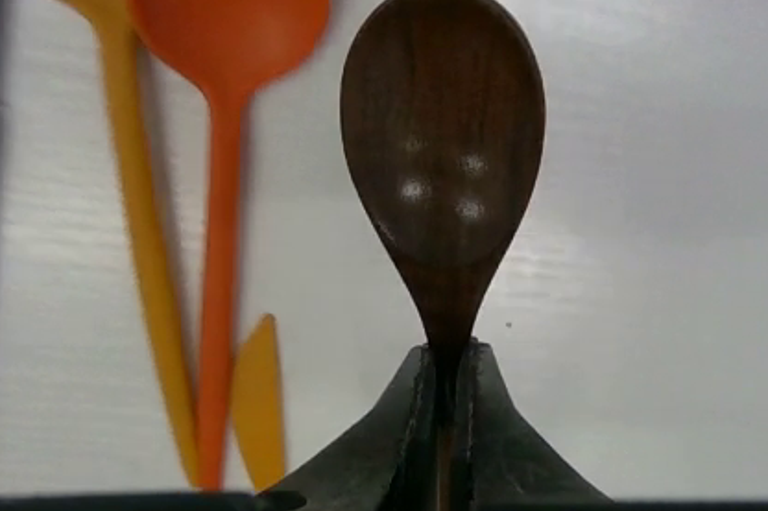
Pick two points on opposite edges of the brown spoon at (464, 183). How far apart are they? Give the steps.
True size ≈ 3.0 cm
Opposite edges: (355, 183), (534, 183)
Size in pixels = 534 - 355 = 179 px
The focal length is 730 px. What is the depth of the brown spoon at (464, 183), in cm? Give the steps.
Distance from the camera = focal length × true size / size in pixels = 730 × 3.0 / 179 = 12.2 cm
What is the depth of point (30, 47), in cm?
16.7
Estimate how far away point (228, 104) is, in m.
0.176
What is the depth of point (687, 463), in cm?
25.5
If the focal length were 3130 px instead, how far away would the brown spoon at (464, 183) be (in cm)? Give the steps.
Distance from the camera = focal length × true size / size in pixels = 3130 × 3.0 / 179 = 52.5 cm
